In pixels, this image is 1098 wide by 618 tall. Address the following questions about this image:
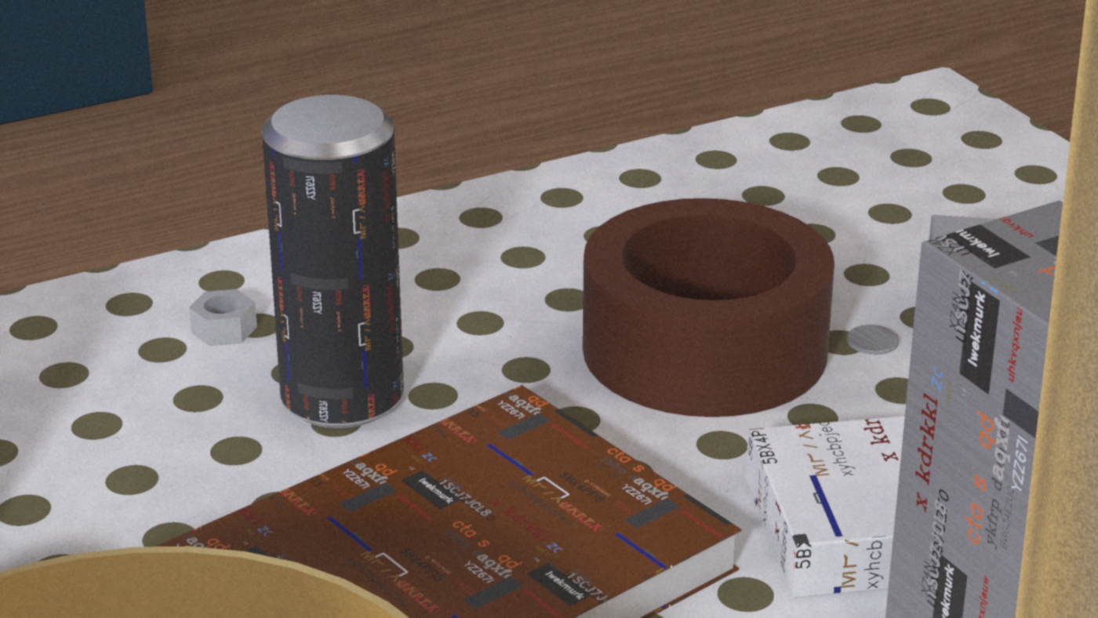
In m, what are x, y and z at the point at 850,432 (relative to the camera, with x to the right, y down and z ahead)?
(0.121, 0.050, 0.918)

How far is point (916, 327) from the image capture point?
0.78 m

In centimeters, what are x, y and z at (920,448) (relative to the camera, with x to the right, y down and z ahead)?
(12.9, 4.8, 79.2)

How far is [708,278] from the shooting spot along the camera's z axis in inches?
41.12

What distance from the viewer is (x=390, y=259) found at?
93.7 cm

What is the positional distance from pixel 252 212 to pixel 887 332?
1.79 meters

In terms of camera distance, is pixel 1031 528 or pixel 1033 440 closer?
pixel 1031 528

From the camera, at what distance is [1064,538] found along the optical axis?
16.91 inches

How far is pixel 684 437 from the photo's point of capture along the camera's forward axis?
0.96 m

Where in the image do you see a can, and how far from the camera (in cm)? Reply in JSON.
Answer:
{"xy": [334, 259], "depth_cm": 91.9}

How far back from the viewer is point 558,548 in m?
0.86

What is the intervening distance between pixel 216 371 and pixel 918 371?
1.157 ft

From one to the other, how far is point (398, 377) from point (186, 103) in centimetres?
209.6

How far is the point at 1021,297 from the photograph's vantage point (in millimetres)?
727

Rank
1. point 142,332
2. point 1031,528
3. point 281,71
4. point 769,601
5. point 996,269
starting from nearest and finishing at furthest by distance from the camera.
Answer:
point 1031,528 → point 996,269 → point 769,601 → point 142,332 → point 281,71

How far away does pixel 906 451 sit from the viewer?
80.0 centimetres

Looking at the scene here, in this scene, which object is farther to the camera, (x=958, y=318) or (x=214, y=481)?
(x=214, y=481)

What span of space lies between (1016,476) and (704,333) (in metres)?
0.23
